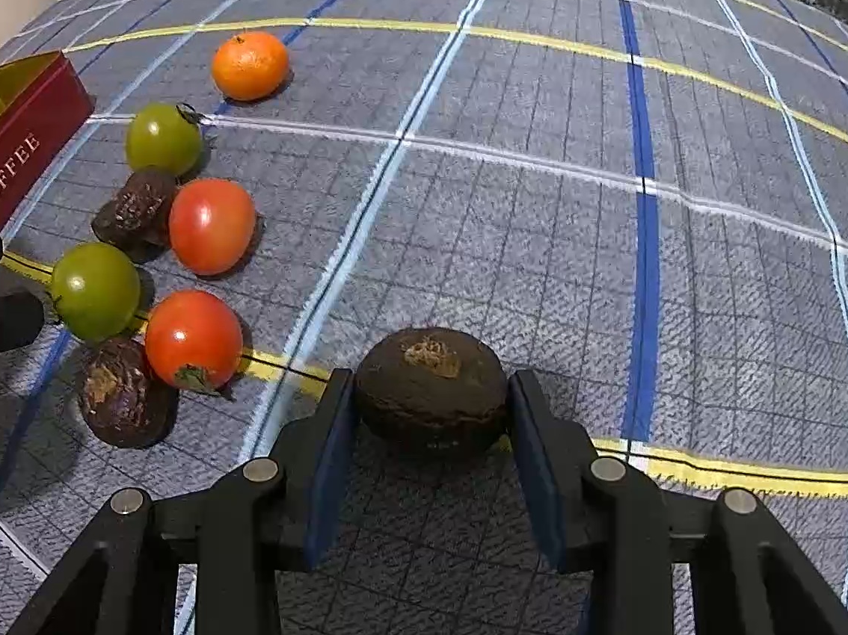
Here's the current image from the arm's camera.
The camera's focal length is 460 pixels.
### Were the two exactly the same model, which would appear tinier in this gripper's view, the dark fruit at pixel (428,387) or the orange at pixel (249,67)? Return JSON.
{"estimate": "the orange"}

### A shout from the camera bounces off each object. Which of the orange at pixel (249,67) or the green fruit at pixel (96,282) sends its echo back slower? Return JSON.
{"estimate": "the orange"}

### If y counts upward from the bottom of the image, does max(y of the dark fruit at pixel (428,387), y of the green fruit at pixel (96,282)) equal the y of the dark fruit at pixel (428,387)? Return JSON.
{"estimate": "no"}

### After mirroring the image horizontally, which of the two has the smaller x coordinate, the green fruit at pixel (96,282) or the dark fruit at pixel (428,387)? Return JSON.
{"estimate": "the dark fruit"}

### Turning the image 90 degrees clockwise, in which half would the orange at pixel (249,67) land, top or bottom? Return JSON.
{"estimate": "top"}

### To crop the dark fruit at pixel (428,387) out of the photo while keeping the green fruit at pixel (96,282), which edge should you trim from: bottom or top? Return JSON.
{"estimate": "bottom"}

